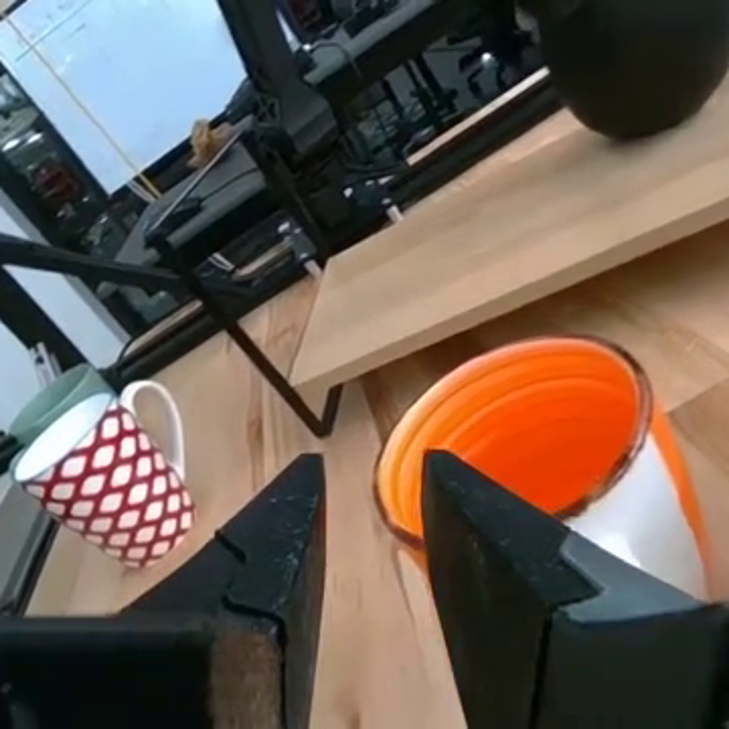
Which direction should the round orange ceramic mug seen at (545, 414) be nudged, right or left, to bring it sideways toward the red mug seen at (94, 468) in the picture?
left
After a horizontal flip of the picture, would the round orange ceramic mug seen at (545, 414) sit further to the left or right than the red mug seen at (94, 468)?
left
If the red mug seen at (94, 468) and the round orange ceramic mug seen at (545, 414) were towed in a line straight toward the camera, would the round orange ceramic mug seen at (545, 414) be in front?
yes
